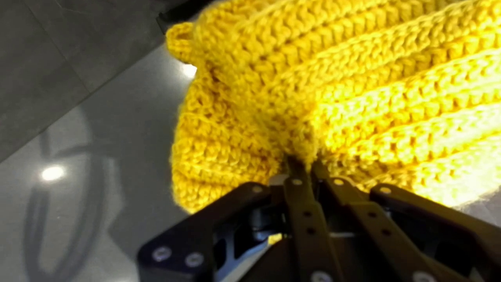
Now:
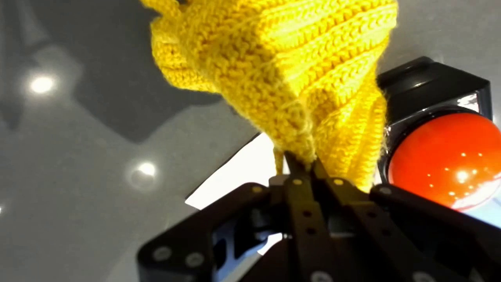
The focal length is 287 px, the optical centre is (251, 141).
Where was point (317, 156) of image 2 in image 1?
moved
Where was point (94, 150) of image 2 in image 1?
out of view
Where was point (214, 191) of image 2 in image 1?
out of view
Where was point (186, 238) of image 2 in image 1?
on the gripper
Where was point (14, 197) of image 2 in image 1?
out of view
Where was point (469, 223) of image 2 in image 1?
on the gripper
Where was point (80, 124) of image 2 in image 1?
out of view
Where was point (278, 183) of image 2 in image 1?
on the gripper
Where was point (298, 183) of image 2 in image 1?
on the gripper
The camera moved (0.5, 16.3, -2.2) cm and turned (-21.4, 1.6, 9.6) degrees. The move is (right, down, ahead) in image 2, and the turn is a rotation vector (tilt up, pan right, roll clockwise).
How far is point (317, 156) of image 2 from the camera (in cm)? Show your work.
Match in image 1: it moved, so can't triangulate
Depth by eye: about 15.3 cm
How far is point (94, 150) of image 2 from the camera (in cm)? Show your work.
Match in image 1: out of view, so can't triangulate
Depth by eye: about 32.6 cm
